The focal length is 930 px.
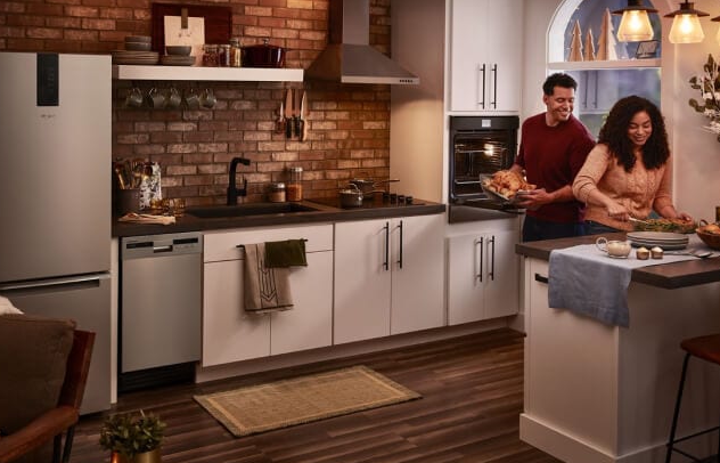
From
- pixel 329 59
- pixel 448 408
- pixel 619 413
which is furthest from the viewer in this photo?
pixel 329 59

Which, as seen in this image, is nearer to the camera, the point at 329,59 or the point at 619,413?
the point at 619,413

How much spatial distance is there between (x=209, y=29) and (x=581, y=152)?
250 cm

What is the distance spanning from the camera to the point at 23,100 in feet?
14.8

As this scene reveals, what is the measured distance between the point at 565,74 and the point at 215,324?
111 inches

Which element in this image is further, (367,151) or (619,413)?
(367,151)

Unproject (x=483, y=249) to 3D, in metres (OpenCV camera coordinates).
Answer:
(0.86, 0.12, 6.49)

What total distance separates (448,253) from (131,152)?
220 cm

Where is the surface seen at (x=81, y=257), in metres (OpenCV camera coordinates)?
(-1.43, 0.13, 4.75)

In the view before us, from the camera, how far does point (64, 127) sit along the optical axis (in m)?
4.63

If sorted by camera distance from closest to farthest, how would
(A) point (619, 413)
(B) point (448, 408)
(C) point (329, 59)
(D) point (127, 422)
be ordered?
(D) point (127, 422)
(A) point (619, 413)
(B) point (448, 408)
(C) point (329, 59)

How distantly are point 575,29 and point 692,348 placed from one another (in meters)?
2.98

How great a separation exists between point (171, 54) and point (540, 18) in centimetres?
260

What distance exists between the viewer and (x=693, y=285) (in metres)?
3.97

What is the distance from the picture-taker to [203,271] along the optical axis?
5.28m

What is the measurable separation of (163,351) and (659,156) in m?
3.11

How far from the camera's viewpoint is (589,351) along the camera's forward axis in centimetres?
417

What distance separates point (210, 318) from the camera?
5.33 meters

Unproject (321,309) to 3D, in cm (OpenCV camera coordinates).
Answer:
(-24, 48, 576)

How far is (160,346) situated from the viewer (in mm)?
5183

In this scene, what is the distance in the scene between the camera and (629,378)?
409cm

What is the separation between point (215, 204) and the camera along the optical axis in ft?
19.5

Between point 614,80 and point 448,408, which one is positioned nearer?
point 448,408
